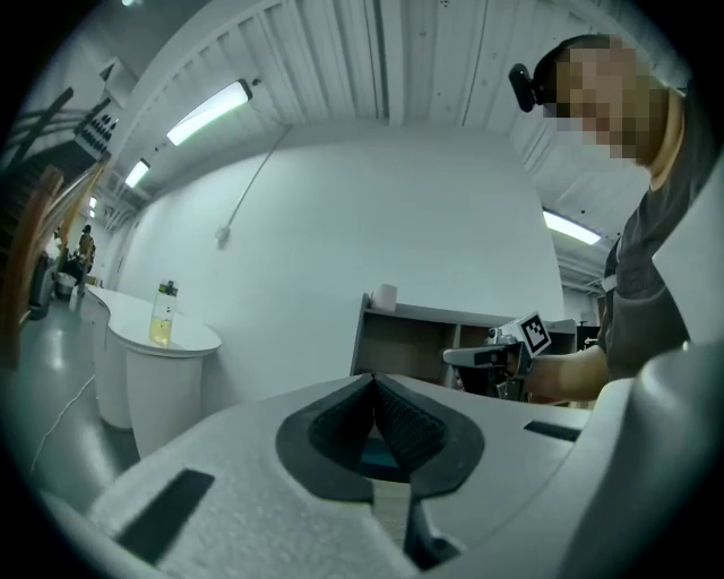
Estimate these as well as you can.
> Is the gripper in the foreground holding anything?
No, there doesn't appear to be anything held between its jaws.
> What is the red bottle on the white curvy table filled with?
The bottle is clear, not red, with yellowish liquid.
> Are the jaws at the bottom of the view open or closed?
The jaws look closed, with their tips meeting.
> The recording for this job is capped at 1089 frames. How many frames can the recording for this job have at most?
The recording can have at most 1089 frames.
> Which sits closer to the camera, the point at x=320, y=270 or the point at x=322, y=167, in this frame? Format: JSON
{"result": "point at x=320, y=270"}
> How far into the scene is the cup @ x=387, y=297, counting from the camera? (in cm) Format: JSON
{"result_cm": 56.3}
